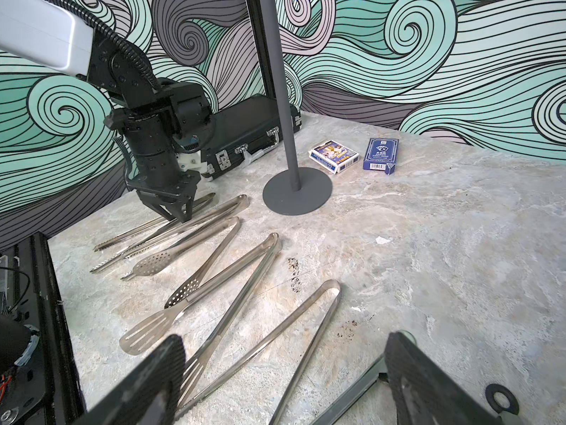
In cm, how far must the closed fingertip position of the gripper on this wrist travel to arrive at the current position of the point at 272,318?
23.8

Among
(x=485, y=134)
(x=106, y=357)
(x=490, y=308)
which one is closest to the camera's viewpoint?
(x=490, y=308)

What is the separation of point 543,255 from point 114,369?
23.07 inches

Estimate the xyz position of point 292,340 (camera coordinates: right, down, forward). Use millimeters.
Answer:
(12, 147, 296)

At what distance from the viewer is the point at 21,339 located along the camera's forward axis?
0.318 metres

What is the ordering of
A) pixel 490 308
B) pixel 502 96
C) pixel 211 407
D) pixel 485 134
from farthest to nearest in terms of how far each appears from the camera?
pixel 485 134 → pixel 502 96 → pixel 490 308 → pixel 211 407

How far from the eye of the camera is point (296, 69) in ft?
2.429

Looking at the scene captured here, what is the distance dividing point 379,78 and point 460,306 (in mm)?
500

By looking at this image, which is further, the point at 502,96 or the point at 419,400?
the point at 502,96

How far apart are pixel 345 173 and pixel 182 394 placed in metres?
0.441

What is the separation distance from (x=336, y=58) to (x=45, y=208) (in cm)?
79.1

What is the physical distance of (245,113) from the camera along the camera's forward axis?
0.667 m

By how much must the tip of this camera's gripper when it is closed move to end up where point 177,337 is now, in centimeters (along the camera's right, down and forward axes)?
(-4.2, -0.3, 0.0)

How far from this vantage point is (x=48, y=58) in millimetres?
236

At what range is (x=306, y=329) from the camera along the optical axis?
0.991ft

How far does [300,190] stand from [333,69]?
373 millimetres

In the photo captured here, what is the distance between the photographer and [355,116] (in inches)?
26.55

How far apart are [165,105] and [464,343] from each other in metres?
0.467

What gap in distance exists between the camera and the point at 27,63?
448mm

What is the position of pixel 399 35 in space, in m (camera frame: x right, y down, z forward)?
(0.248, -0.352, 0.507)

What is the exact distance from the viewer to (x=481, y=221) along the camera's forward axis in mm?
377

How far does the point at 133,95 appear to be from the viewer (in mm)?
297

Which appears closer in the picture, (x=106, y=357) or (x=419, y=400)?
(x=419, y=400)

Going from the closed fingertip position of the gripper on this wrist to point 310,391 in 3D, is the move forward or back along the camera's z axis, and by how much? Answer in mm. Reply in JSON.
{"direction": "forward", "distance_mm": 162}

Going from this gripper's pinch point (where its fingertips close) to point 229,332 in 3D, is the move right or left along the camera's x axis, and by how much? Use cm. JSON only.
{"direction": "left", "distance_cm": 7.0}

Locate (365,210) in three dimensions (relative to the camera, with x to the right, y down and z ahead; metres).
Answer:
(0.149, -0.004, 0.432)

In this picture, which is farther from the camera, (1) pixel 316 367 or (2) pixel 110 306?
(2) pixel 110 306
